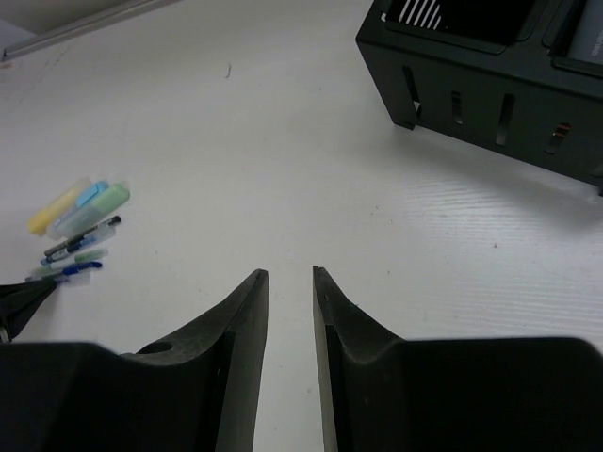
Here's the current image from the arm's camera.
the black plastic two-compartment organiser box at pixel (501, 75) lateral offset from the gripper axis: Right by 11 cm.
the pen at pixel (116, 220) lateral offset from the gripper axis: Left by 23 cm.
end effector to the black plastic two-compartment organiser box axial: 10 cm.
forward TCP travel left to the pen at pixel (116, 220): 23 cm.
